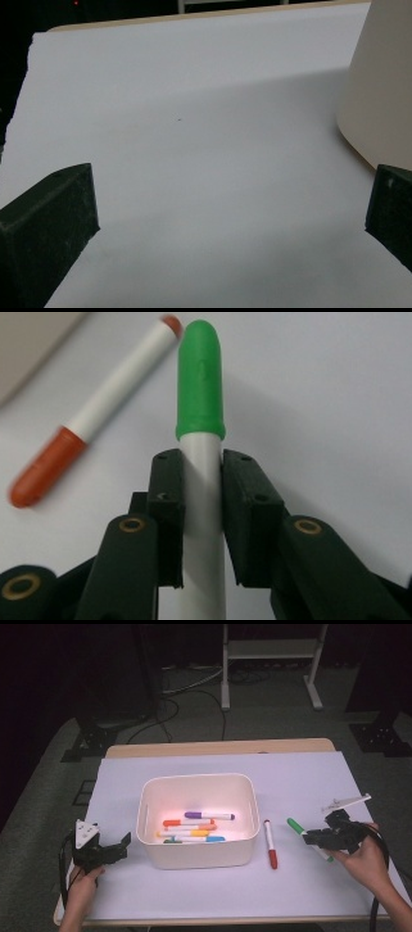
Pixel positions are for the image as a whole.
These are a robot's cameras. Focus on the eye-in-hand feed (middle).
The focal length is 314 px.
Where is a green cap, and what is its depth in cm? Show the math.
Pixel: (199, 380)
Endpoints: (177, 379), (221, 379)
Apparent span = 221 - 177 = 44 px
Real span ≈ 1.6 cm
Distance from the camera = focal length × real span / apparent span = 314 × 1.6 / 44 = 11.4 cm
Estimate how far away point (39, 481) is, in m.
0.154
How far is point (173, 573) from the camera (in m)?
0.078
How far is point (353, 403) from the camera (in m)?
0.154
